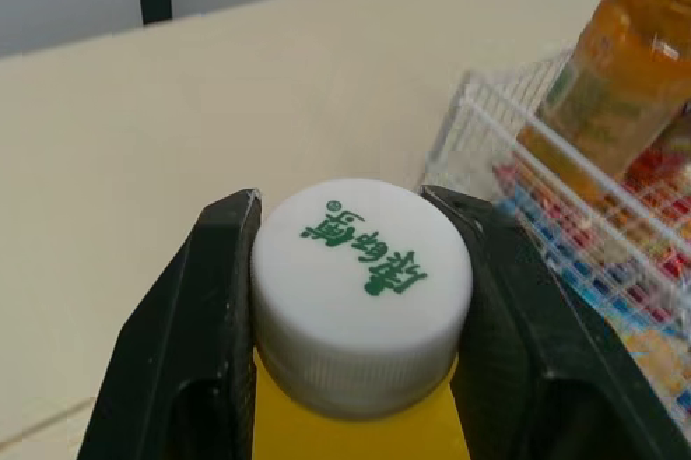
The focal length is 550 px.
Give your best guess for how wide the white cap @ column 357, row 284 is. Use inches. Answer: roughly 1.1 inches
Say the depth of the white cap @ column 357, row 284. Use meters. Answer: The depth is 0.074 meters.
